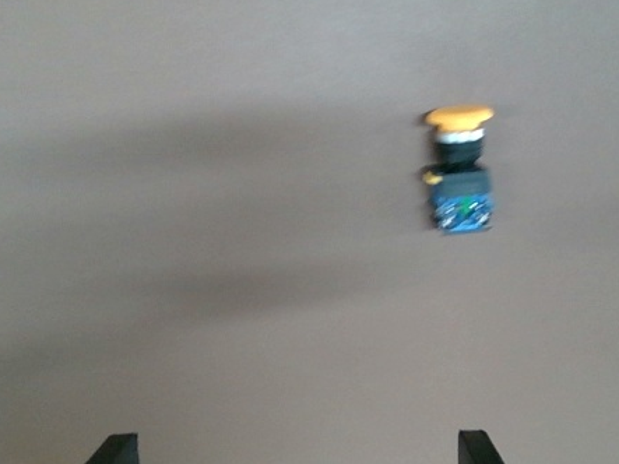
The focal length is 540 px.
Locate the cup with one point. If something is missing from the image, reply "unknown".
unknown
Move the jaws to point at the button at (459, 172): how far each way in m? Leave out the unit. Count right and up as positive. If something is missing from the image, reply "unknown".
[0.090, 0.083]
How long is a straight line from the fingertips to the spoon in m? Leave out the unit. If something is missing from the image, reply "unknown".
unknown
